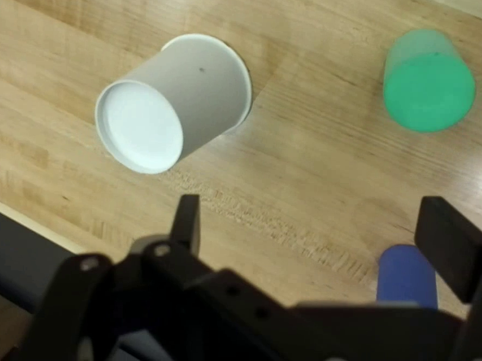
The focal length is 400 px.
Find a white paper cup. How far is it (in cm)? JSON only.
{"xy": [179, 101], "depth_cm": 21.7}
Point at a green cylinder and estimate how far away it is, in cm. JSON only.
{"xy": [427, 76], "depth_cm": 17.3}
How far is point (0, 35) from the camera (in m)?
0.347
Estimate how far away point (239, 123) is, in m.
0.297
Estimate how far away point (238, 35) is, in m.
0.272
